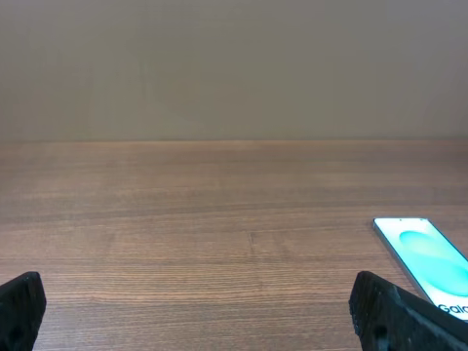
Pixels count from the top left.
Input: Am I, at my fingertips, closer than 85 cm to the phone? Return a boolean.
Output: True
